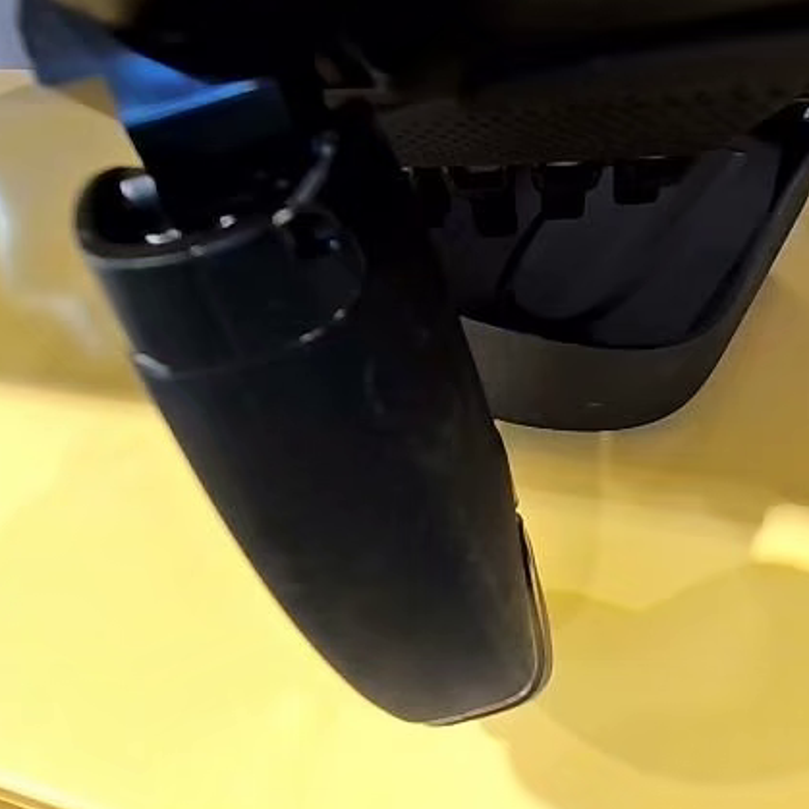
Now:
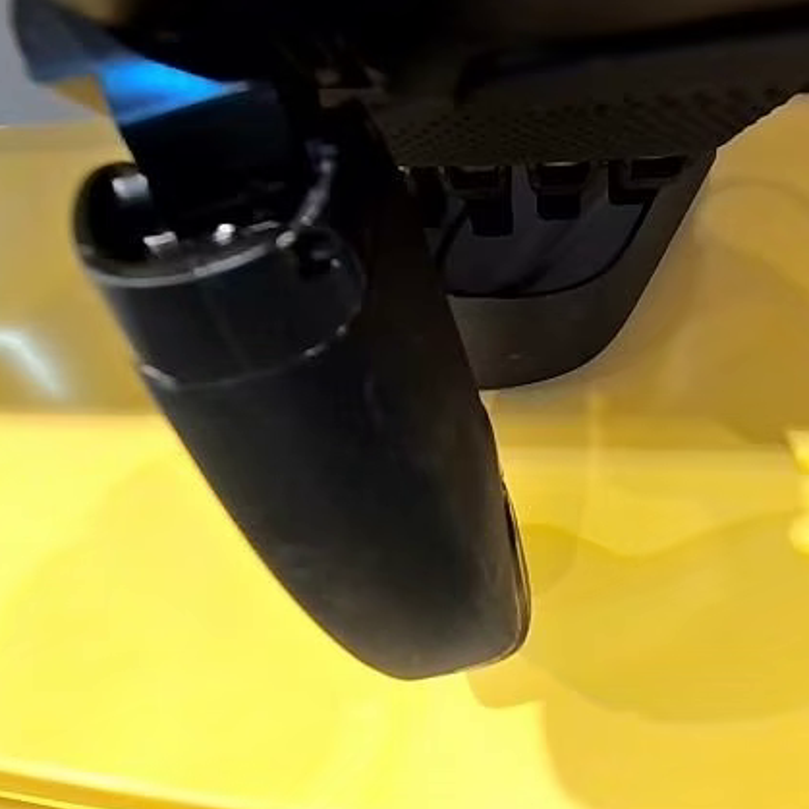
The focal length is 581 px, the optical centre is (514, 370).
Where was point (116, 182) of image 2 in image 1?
on the gripper
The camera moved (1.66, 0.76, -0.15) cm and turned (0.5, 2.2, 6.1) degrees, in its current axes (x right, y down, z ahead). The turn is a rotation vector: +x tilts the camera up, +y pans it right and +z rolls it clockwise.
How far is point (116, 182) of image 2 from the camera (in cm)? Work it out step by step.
Match in image 1: it moves with the camera, so can't triangulate
Depth ≈ 6.0 cm
